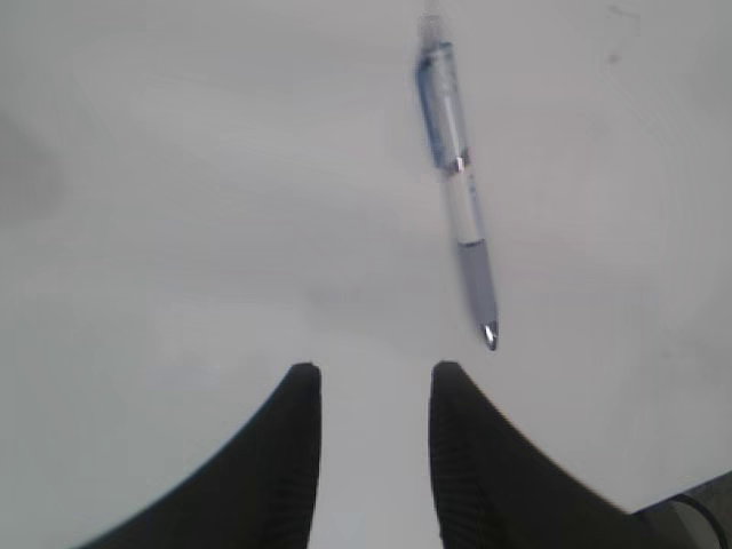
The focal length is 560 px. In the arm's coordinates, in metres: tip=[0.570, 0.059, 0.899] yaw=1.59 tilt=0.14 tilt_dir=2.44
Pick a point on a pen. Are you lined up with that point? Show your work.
Pen: pixel (436, 68)
Going straight down, the gripper lands at: (346, 248)
Gap right in the image ≈ 0.036 m
Gap up in the image ≈ 0.076 m
Image right, in the arm's axes = (cos(yaw), sin(yaw)) = (cos(1.59), sin(1.59)) = (-0.019, 1.000)
Image up, in the arm's axes = (-sin(yaw), cos(yaw)) = (-1.000, -0.019)
Move = gap right × image right + gap up × image up = 0.036 × (-0.019, 1.000) + 0.076 × (-1.000, -0.019) = (-0.077, 0.035) m
Goal = tip + move = (0.570, 0.059) + (-0.077, 0.035) = (0.493, 0.094) m
Length of the move = √((-0.077)² + 0.035²) = 0.085 m
Lined up (within 0.02 m)? 0.085 ≥ 0.02, so no
